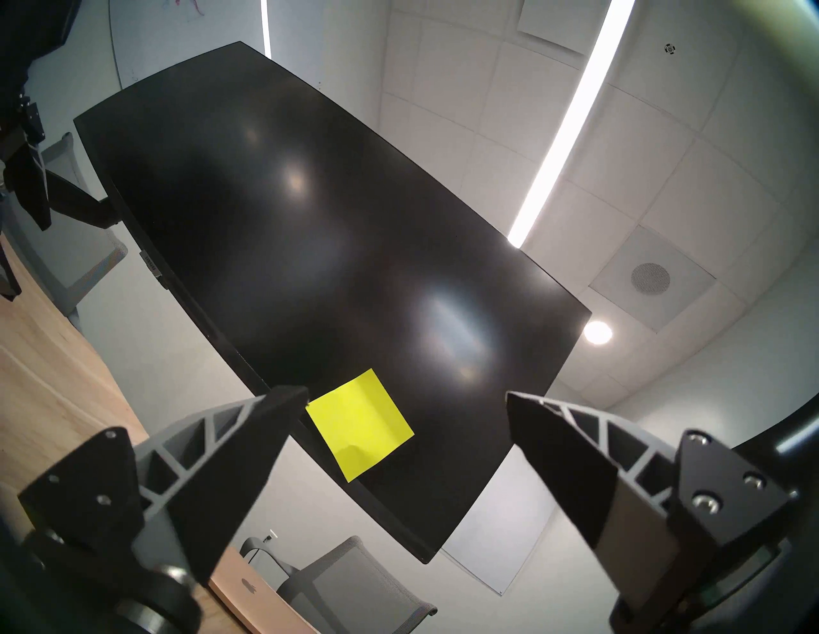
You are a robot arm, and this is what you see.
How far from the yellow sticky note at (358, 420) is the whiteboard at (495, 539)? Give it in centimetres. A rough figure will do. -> approximately 248 cm
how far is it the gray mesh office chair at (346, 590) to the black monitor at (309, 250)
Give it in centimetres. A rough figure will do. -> approximately 119 cm
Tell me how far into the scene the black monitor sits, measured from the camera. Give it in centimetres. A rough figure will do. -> approximately 35 cm
